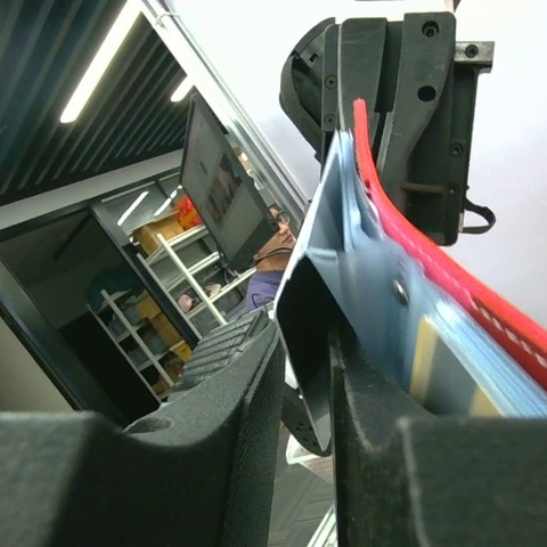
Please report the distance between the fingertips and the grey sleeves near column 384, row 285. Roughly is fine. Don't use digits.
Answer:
Four centimetres
